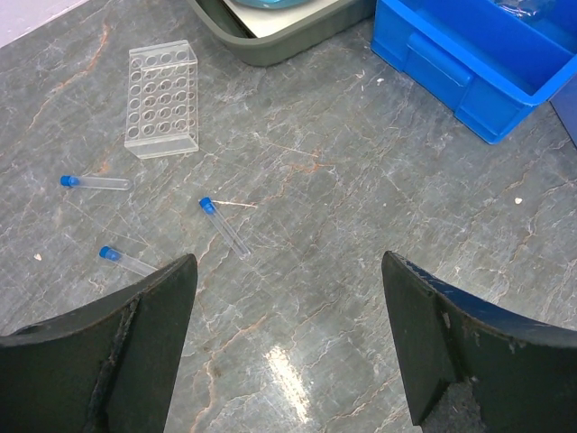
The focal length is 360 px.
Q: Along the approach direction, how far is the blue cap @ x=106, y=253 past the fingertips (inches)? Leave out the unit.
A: 5.4
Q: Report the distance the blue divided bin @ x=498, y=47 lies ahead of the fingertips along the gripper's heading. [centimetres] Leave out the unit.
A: 31.1
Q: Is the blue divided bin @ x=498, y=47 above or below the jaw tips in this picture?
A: above
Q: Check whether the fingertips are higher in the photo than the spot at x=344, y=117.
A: no
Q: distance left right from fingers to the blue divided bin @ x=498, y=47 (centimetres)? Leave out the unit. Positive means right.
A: +22.9
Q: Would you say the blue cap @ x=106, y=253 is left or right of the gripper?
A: left
